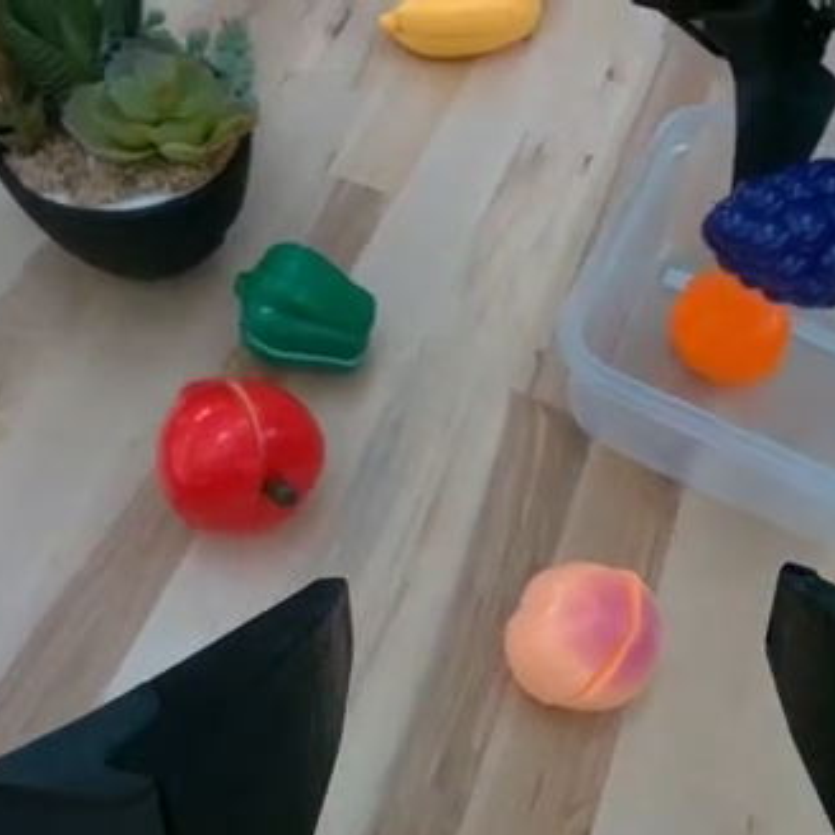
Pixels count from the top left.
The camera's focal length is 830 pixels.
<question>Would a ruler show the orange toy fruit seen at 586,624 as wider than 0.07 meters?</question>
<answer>no</answer>
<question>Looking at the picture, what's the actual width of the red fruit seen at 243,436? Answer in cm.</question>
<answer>around 5.6 centimeters</answer>
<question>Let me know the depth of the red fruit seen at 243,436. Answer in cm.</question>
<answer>around 28.3 centimeters</answer>
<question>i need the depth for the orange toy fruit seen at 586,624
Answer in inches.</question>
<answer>around 10.9 inches</answer>
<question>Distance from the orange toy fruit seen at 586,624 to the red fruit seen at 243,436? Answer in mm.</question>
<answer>around 133 millimeters</answer>
